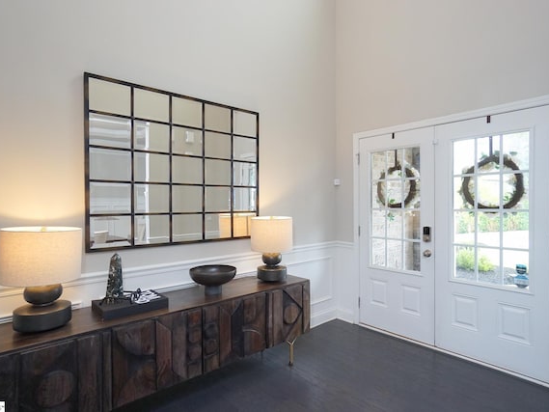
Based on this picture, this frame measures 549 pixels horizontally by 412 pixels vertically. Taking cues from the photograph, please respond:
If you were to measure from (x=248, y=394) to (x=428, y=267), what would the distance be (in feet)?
6.61

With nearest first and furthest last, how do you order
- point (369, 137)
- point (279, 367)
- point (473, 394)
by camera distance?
point (473, 394) < point (279, 367) < point (369, 137)

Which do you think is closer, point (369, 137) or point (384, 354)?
point (384, 354)

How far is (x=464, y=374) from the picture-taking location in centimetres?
263

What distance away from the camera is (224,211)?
9.60ft

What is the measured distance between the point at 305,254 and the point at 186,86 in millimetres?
2084

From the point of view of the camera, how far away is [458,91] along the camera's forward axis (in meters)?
2.94

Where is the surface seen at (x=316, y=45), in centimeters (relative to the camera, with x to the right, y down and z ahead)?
(49, -185, 375)

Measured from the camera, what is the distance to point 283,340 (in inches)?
108

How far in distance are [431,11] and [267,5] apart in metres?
1.60

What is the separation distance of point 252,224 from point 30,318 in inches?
64.3

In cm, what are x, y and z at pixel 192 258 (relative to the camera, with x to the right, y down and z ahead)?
(-69, 44, 275)

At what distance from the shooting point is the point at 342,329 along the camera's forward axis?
11.8ft

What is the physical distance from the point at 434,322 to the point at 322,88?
110 inches

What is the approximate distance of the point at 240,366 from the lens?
2827 millimetres

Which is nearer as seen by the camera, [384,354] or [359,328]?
[384,354]

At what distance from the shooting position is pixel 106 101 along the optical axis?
2.30 meters

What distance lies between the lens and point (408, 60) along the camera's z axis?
329cm

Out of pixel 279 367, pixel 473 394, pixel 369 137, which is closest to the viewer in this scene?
pixel 473 394

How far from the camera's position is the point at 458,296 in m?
2.96

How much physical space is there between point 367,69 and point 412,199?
5.09 feet

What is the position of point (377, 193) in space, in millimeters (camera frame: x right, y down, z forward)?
(1135, -137, 3549)

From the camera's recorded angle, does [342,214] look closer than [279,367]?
No
